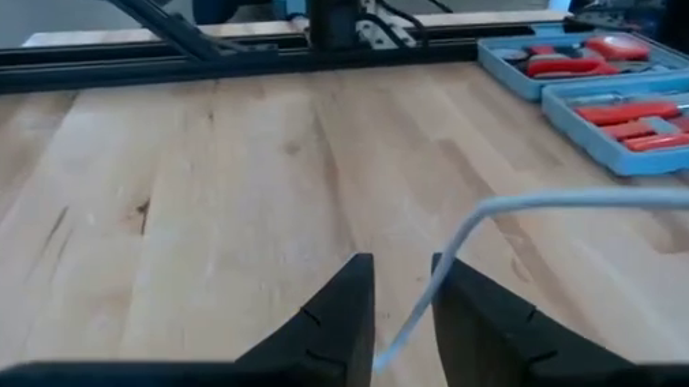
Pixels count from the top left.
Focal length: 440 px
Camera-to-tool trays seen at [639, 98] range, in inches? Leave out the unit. 15.3
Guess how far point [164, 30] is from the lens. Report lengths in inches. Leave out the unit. 17.0
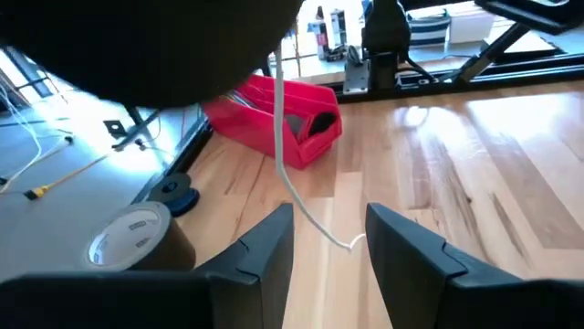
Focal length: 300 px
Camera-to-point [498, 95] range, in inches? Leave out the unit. 21.7
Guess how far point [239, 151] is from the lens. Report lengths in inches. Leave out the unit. 22.9
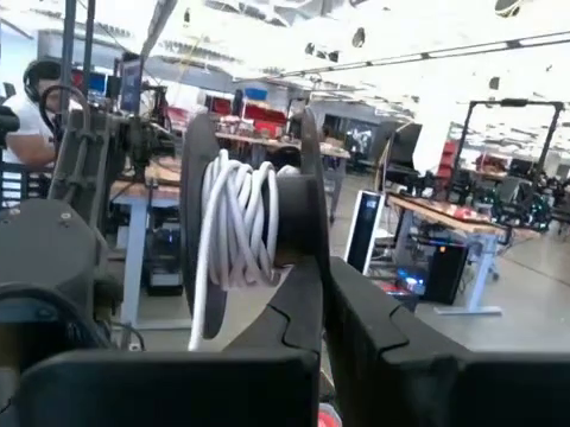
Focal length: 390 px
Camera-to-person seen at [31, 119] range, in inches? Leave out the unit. 64.2
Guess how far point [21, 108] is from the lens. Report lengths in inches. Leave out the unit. 64.0
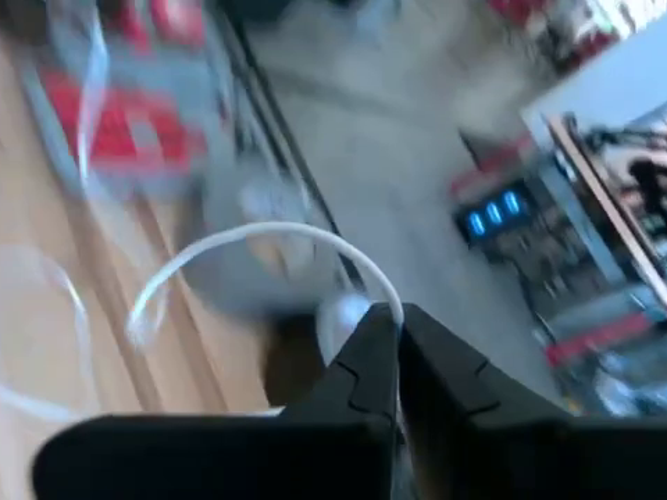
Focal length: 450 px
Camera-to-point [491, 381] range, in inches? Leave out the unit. 2.6
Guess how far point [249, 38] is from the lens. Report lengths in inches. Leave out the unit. 81.9
